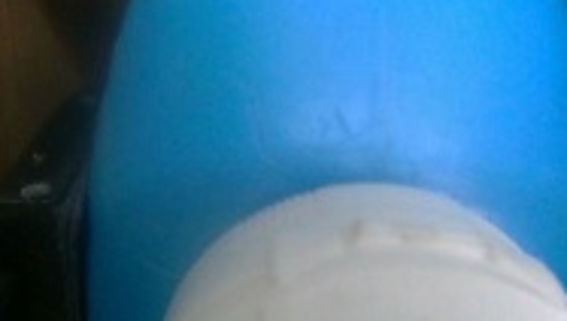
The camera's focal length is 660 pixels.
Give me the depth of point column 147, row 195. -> ~0.074 m
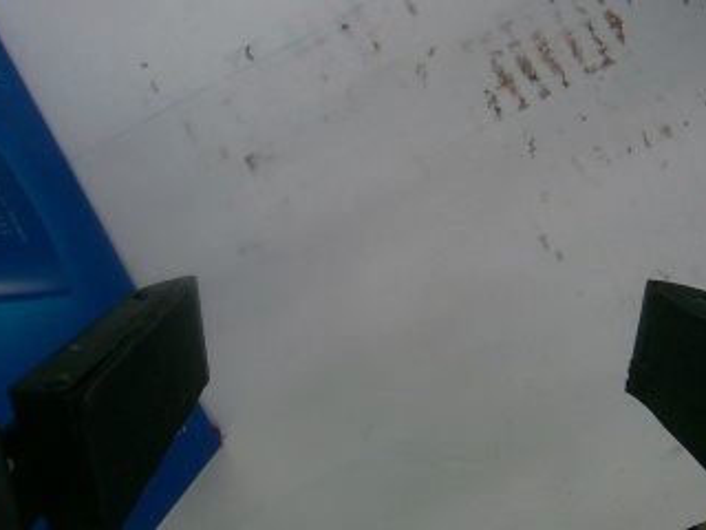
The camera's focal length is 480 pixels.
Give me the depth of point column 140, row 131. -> ~0.232 m
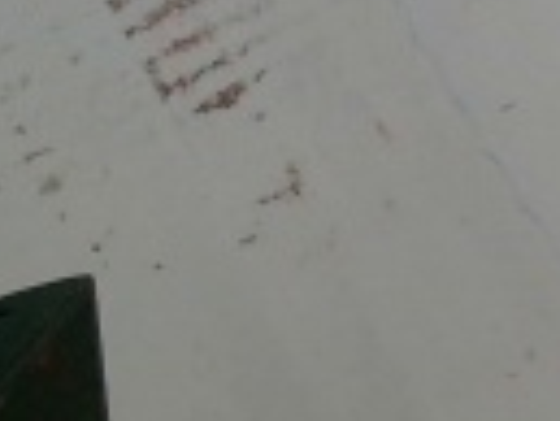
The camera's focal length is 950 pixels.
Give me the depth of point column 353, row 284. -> ~0.266 m
